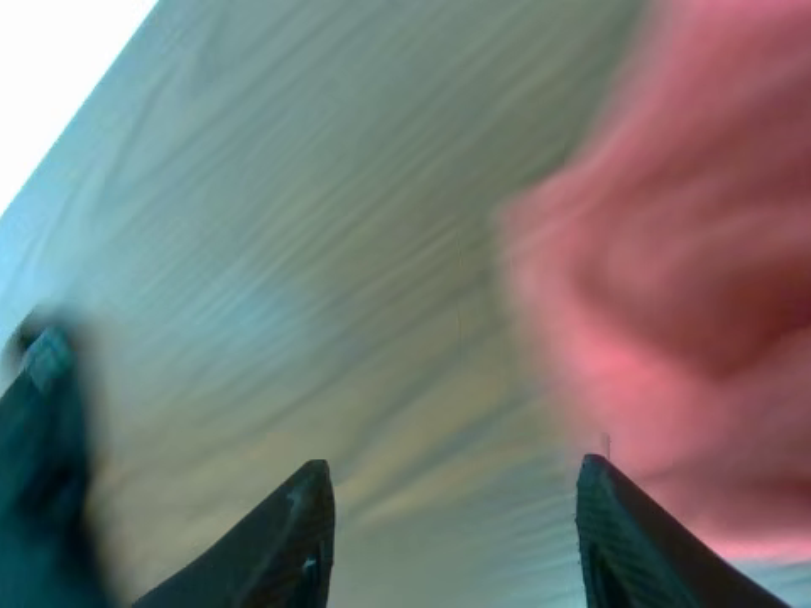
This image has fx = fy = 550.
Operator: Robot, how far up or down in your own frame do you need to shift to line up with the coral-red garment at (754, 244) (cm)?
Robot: 2.9 centimeters up.
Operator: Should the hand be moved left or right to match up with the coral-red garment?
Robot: Right.
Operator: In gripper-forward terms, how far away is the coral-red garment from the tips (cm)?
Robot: About 5.4 centimeters.
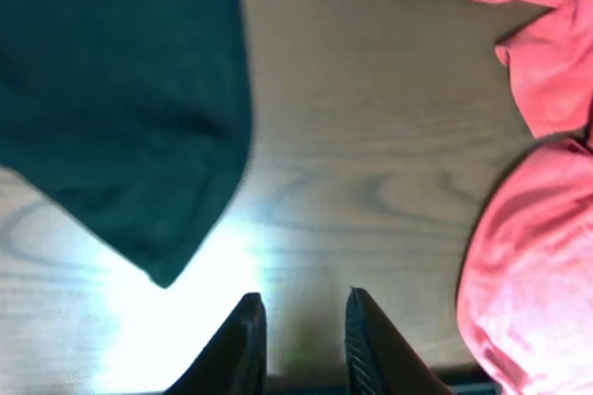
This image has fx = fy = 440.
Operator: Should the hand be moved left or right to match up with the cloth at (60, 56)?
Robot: Left.
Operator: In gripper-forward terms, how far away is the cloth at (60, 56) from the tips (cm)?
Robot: About 30.4 centimeters.
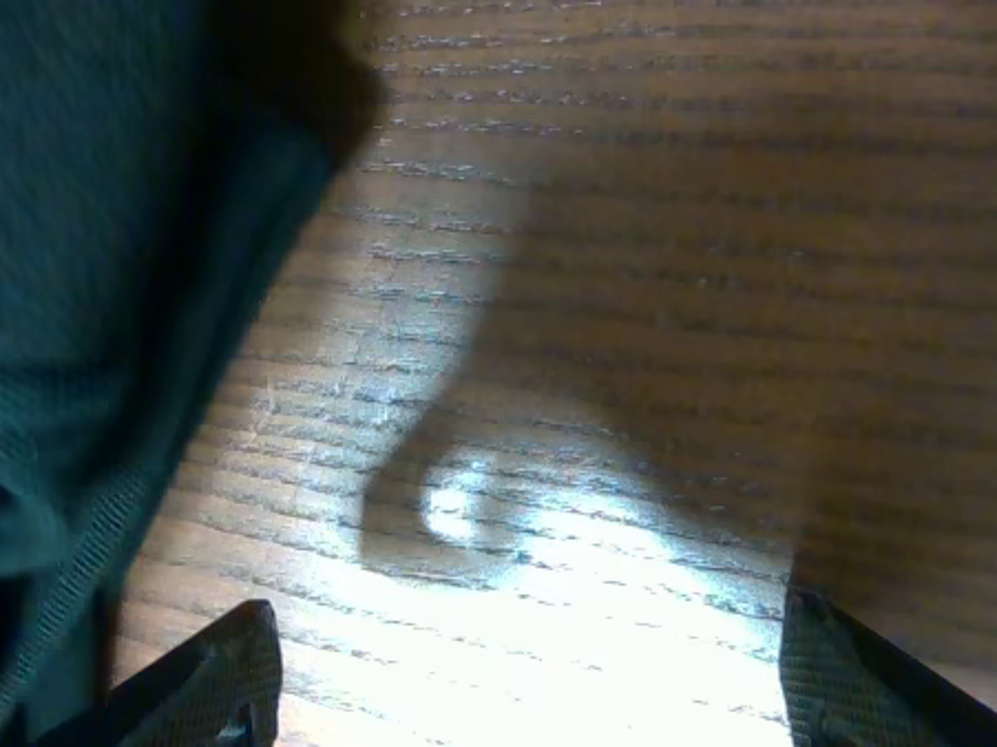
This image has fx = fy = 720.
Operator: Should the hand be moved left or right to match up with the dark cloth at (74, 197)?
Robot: Left.
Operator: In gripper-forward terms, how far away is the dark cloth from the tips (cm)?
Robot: About 1.0 centimeters.
